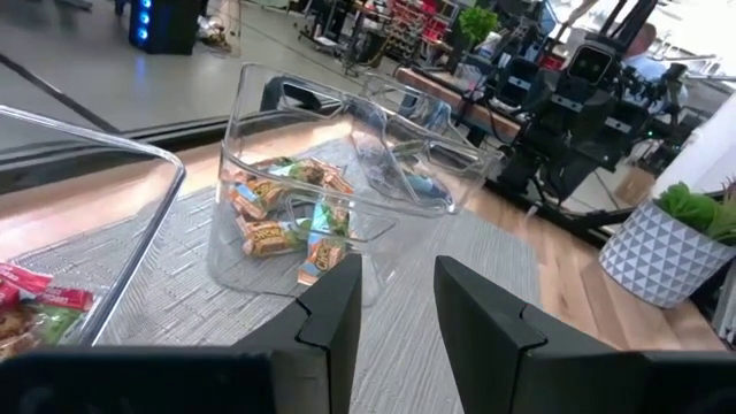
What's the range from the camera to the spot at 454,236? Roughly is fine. Around 48 cm
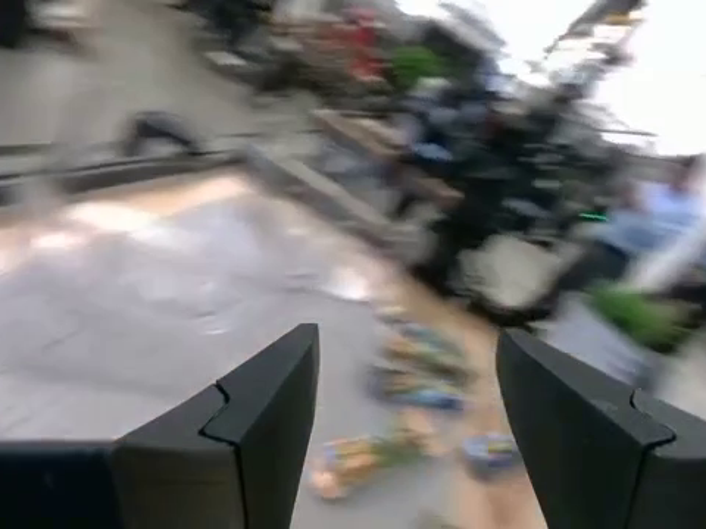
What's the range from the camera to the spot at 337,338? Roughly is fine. Around 47 cm
